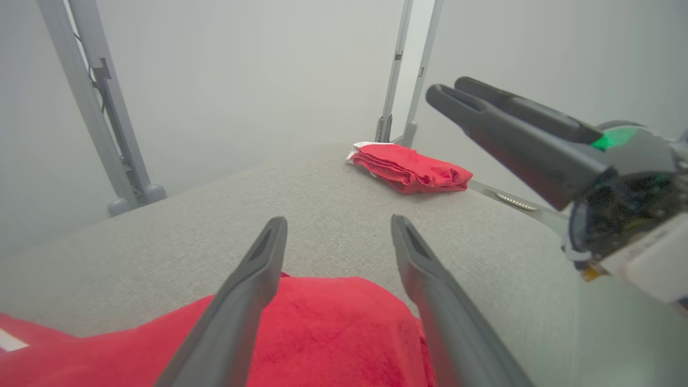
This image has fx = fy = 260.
Is the red cloth at (322, 322) out past 10 cm from the camera? (yes/no)
yes
Is the spot at (420, 269) out past 20 cm from the camera? (yes/no)
no
Is the spot at (377, 105) out past 56 cm from the camera? (yes/no)
yes
Is the spot at (236, 59) out past 36 cm from the camera? (yes/no)
yes
Is the spot at (183, 291) out past 10 cm from the camera? (yes/no)
yes
